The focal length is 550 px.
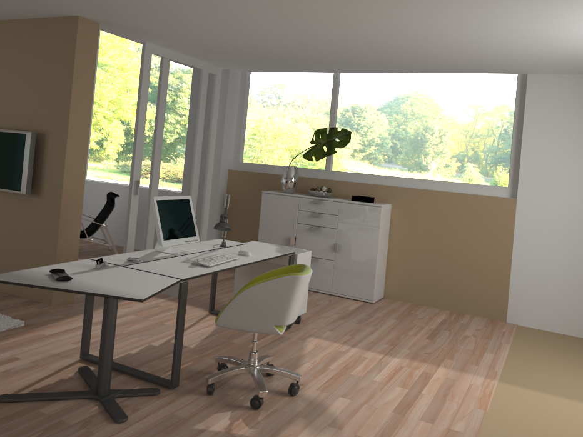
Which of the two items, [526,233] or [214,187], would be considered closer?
[526,233]

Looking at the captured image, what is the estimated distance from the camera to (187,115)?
6.60 meters

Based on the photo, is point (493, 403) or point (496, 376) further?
point (496, 376)

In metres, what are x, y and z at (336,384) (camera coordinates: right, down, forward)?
(0.30, 1.12, 3.89)

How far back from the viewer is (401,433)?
329 centimetres

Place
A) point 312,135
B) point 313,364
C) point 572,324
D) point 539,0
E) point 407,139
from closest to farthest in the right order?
point 539,0, point 313,364, point 572,324, point 407,139, point 312,135

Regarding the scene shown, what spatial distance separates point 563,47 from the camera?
4.46 meters

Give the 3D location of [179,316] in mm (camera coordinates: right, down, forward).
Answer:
(-695, 601, 3511)

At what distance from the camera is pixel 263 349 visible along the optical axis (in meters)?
4.44

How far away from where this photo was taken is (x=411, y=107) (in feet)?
20.9

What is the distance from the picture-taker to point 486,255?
19.7 ft

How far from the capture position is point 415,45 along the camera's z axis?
482cm

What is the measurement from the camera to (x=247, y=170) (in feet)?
24.2

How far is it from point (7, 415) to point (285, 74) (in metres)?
5.17

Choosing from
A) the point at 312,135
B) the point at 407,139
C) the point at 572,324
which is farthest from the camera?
the point at 312,135

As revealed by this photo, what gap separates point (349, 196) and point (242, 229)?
5.15 ft

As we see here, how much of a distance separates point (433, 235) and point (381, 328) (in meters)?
1.46

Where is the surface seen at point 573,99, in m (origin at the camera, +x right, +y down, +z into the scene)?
(2.87, -1.21, 5.52)

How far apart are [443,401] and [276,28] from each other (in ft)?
10.4

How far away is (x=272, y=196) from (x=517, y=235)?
276 centimetres

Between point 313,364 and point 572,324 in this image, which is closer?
point 313,364

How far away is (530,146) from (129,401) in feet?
15.0

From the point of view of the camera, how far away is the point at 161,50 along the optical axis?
5982mm
